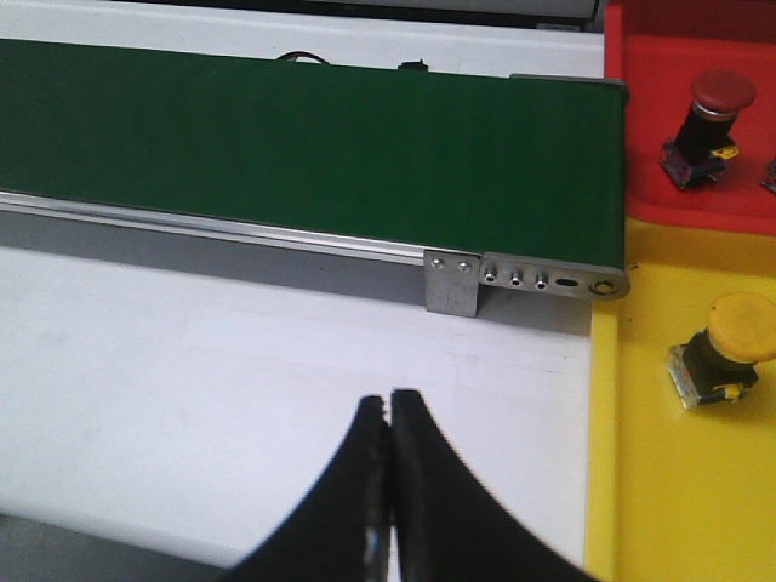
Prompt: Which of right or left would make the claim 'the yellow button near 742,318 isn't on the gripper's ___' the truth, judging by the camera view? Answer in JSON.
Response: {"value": "left"}

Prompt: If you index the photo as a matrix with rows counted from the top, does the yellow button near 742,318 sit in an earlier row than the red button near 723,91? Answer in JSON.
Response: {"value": "no"}

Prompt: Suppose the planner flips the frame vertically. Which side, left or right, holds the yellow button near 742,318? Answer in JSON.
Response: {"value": "right"}

